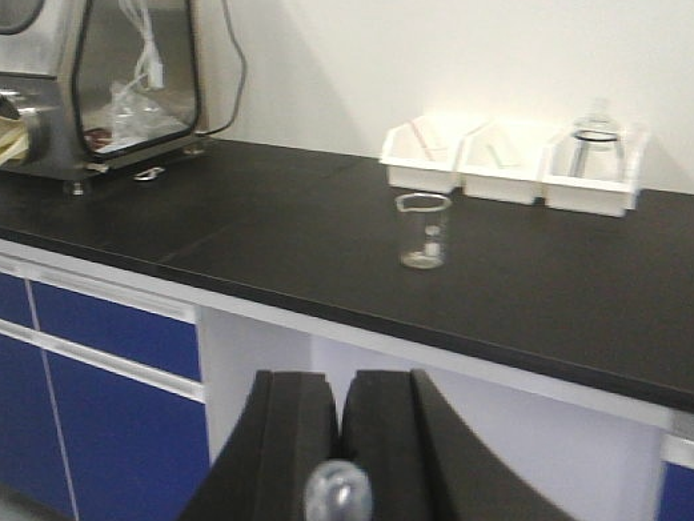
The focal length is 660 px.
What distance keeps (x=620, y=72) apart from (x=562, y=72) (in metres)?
0.10

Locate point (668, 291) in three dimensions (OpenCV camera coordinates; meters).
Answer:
(0.429, 0.041, 0.894)

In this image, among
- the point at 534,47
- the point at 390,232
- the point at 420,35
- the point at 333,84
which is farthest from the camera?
the point at 333,84

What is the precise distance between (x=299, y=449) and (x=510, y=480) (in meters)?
0.03

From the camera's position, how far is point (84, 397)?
1.23 meters

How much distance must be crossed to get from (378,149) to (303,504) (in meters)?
1.51

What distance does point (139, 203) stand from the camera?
4.132 feet

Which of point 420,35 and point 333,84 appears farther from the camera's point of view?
point 333,84

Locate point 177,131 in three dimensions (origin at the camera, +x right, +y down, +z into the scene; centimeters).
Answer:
(-39.6, -30.3, 153.4)

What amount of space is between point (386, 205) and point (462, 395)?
0.37m

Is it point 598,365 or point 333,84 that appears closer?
point 598,365

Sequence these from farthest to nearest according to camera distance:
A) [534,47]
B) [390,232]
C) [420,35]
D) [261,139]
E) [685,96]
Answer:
[261,139] > [420,35] > [534,47] > [685,96] > [390,232]

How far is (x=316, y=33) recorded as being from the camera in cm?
152.9

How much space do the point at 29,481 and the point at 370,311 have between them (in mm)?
1013

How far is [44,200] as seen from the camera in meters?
1.27

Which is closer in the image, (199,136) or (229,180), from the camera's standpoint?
(229,180)

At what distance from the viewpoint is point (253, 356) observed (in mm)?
1163

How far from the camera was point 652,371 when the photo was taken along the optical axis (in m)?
0.72

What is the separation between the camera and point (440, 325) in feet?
2.66

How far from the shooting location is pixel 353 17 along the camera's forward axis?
1473mm

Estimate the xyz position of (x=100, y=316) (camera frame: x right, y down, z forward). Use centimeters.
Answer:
(-41.7, 9.5, 111.7)

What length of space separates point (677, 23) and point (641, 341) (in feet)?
2.35

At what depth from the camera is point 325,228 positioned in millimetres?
1122
